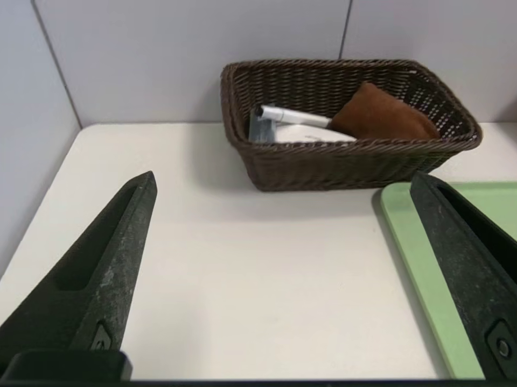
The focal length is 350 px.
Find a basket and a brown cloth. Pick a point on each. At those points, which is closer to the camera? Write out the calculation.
Basket: at (307, 85), depth ~ 50.4 cm
Brown cloth: at (374, 117), depth ~ 45.6 cm
Depths: 45.6 < 50.4
Closer: brown cloth
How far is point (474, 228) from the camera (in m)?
0.091
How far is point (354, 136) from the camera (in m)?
0.480
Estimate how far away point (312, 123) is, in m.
0.494
